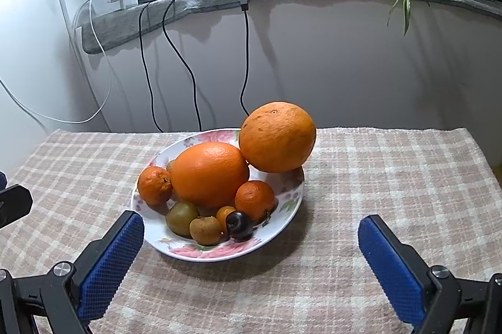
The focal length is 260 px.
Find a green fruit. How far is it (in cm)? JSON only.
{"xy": [180, 216], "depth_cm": 21.9}
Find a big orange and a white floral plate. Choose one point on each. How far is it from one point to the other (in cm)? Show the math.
Big orange: pixel (208, 173), depth ≈ 22.7 cm
White floral plate: pixel (287, 186), depth ≈ 24.7 cm
Gap in the image plane ≈ 7.5 cm
Depth gap = 24.7 − 22.7 = 2.0 cm
Straight-line distance = √(gap in the image plane² + depth gap²) = √(7.5² + 2.0²) = 7.8 cm
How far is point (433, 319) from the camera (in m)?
0.042
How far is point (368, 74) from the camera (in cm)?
45.9
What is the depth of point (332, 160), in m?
0.303
